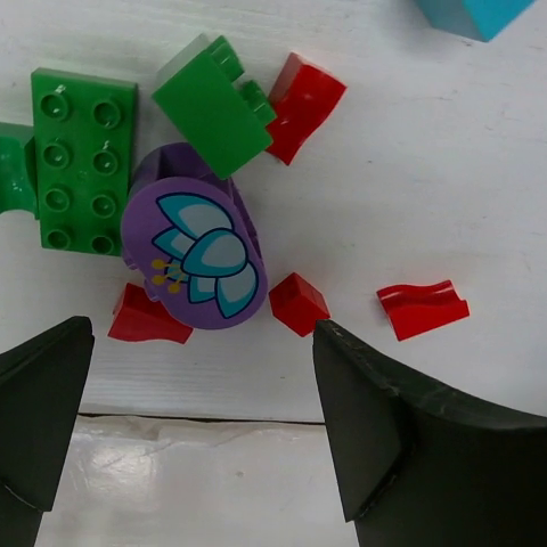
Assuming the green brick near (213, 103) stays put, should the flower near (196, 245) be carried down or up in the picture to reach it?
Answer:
up
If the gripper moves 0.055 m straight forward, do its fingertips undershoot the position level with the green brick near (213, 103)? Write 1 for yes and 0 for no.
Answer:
0
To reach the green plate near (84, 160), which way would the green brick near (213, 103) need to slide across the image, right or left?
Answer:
left
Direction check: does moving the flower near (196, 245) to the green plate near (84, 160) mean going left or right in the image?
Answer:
left
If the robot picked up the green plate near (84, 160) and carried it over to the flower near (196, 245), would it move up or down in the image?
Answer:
down
